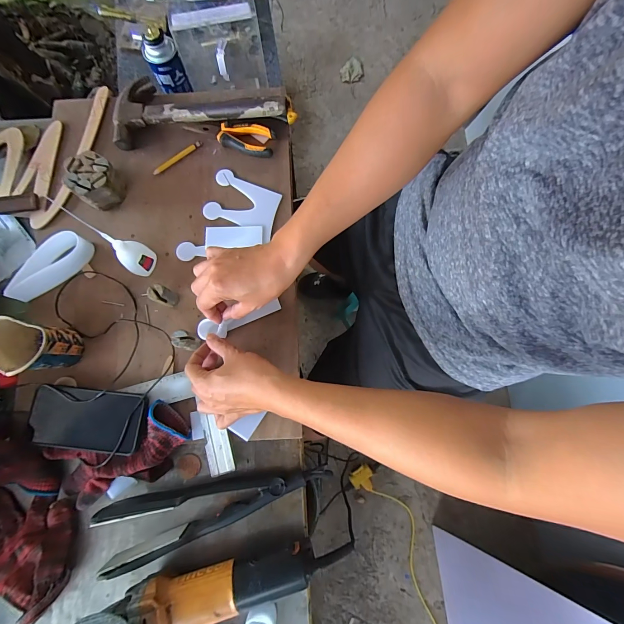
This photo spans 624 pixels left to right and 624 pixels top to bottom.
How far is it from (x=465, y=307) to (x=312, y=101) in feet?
4.832

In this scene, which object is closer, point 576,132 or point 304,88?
point 576,132

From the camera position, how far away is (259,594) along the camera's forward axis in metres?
0.390

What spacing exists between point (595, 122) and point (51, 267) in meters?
0.642

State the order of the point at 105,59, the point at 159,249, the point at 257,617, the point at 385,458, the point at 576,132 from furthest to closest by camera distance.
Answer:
the point at 105,59, the point at 159,249, the point at 257,617, the point at 385,458, the point at 576,132

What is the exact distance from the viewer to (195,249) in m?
0.517

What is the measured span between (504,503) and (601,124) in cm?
27.4

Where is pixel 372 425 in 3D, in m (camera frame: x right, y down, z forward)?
(0.058, 0.109, 0.310)

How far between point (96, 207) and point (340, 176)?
0.425m

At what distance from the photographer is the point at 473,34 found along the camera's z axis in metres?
0.261

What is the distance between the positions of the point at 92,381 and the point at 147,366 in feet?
0.259

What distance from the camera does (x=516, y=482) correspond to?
0.241 metres

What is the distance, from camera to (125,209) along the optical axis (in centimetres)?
53.6

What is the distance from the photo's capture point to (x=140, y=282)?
50.6cm

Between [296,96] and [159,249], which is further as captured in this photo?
[296,96]

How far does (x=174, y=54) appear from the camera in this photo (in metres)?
0.638

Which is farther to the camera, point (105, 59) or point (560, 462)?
point (105, 59)

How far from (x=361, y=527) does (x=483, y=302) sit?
1.082 m

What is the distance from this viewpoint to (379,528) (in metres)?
1.109

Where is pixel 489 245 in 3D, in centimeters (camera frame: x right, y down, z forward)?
(16.0, -6.0, 29.0)

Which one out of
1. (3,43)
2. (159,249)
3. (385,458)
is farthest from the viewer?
(3,43)

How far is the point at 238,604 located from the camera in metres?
0.388

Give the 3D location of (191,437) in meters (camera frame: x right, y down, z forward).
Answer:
(-0.171, 0.178, 0.459)
